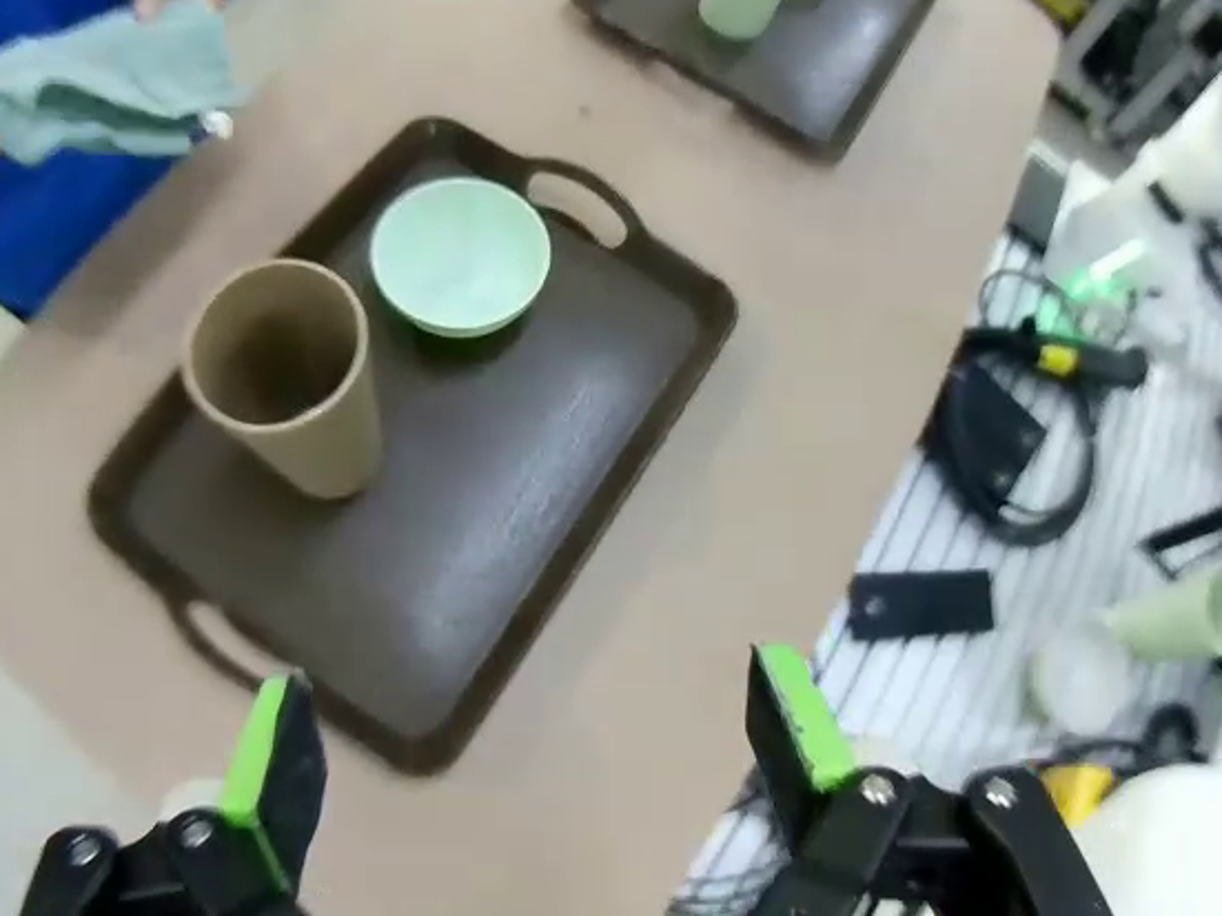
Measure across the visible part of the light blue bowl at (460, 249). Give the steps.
Actual span ≈ 11.6 cm
Opposite edges: (371, 258), (548, 258)
Span in the image = 548 - 371 = 177 px
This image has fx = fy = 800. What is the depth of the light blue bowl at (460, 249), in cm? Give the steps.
Depth = focal length * actual span / span in the image = 800 * 11.6 / 177 = 52.4 cm
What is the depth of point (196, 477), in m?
0.48
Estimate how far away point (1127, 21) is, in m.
1.77
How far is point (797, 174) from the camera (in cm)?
64.2
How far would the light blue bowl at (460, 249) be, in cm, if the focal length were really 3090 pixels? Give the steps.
Depth = focal length * actual span / span in the image = 3090 * 11.6 / 177 = 202.5 cm
